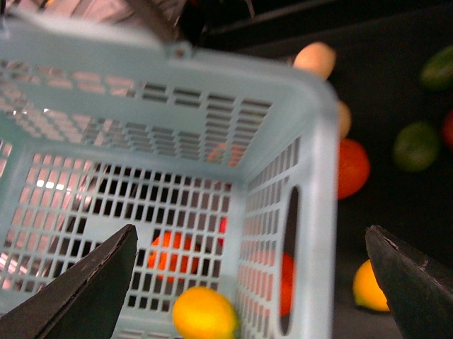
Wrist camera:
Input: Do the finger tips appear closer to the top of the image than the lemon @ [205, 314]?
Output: yes
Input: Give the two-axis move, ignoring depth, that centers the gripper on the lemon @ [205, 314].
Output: left by 3.0cm; down by 20.5cm
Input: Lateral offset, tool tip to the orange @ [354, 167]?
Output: right by 17.9cm
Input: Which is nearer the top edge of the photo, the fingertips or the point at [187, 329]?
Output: the fingertips
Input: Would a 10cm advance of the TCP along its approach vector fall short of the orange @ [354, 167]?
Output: yes
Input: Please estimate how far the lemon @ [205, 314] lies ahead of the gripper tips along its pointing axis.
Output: about 10.3cm
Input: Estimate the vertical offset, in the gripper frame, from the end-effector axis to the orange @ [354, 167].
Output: down by 13.0cm
